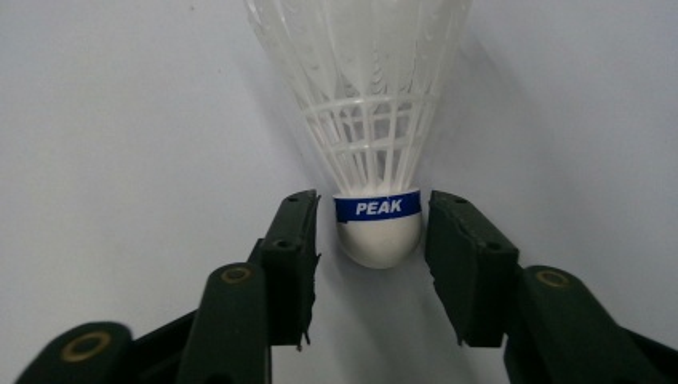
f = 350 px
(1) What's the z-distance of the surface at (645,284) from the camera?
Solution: ~10.7 cm.
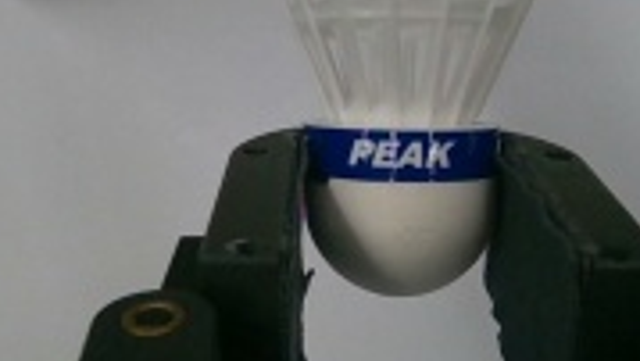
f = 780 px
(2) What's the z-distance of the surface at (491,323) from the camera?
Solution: ~26.1 cm.
